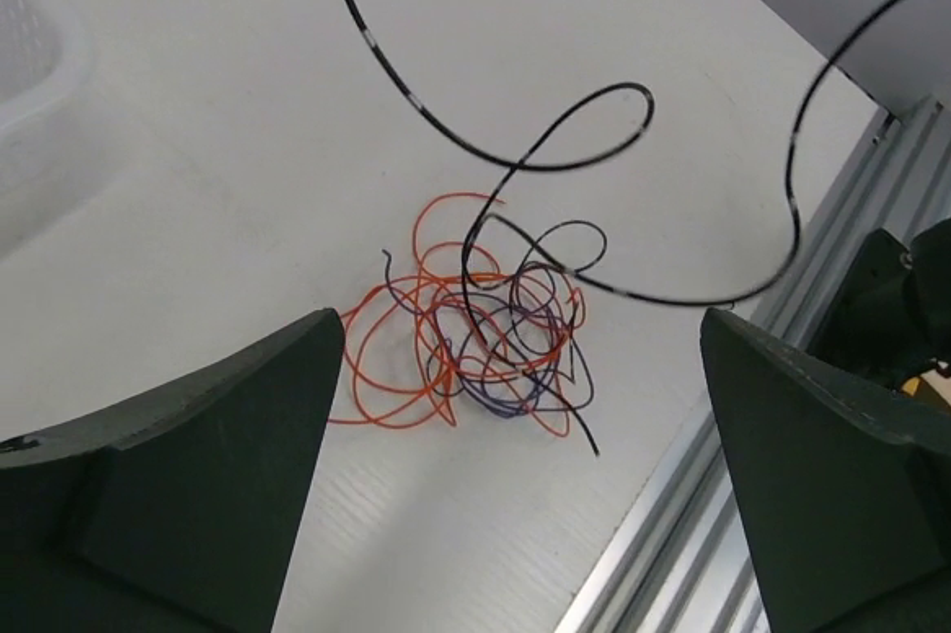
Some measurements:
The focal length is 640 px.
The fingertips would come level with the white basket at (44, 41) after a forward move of 19.7 centimeters.
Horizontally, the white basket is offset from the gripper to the left.
